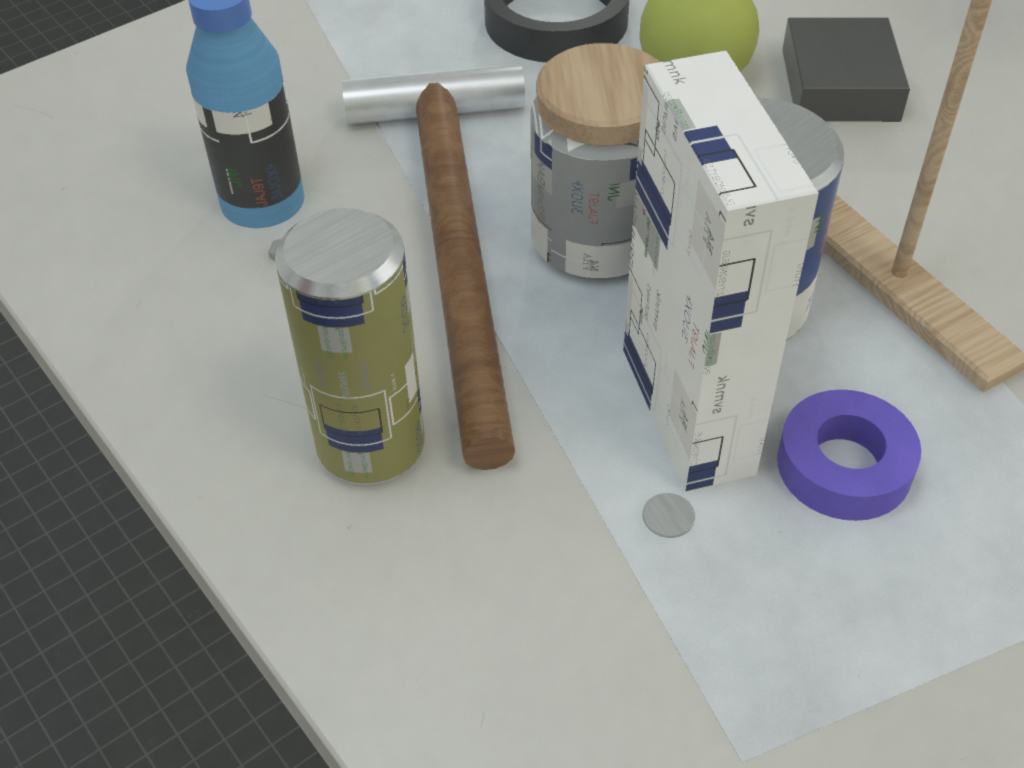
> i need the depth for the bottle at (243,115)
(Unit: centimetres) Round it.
about 66 cm
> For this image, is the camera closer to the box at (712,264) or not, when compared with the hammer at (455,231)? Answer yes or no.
yes
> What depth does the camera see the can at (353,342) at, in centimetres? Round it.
about 52 cm
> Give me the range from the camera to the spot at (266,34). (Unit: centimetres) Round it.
about 85 cm
